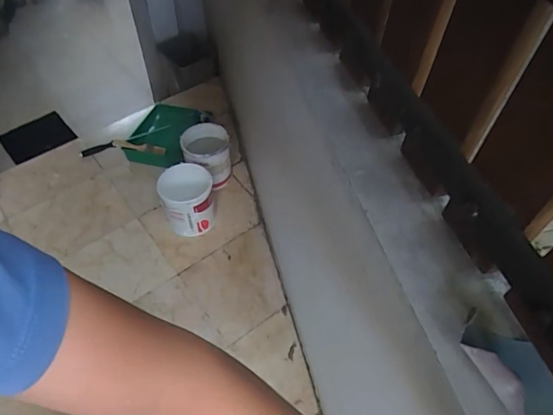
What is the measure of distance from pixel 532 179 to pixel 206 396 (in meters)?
0.331

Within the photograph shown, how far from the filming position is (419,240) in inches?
21.19

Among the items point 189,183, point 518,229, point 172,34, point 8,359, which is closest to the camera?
point 8,359

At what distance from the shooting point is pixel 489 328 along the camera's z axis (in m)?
0.464

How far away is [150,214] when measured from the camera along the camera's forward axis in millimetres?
1560

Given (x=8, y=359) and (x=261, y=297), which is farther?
(x=261, y=297)

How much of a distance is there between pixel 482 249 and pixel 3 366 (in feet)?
1.508

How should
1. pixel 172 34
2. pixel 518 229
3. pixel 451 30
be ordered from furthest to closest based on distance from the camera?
1. pixel 172 34
2. pixel 451 30
3. pixel 518 229

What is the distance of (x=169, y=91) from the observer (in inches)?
86.95

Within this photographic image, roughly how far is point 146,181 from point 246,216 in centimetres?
44.7

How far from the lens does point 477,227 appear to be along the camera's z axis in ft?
1.588

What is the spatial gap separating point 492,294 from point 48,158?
5.663 ft

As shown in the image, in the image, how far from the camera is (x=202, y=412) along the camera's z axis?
0.242 metres

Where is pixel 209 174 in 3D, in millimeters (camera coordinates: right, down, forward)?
(-240, -117, 1477)

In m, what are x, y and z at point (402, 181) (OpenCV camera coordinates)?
(0.171, -0.035, 0.590)

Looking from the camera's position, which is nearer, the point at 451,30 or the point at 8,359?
the point at 8,359

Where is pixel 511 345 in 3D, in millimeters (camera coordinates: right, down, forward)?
(239, 141, 451)

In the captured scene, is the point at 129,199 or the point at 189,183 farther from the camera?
the point at 129,199

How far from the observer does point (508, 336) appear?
0.463 m

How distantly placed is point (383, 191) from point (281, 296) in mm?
823

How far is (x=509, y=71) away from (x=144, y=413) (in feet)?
1.374

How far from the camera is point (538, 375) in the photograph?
0.431 meters

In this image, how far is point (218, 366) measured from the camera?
261mm
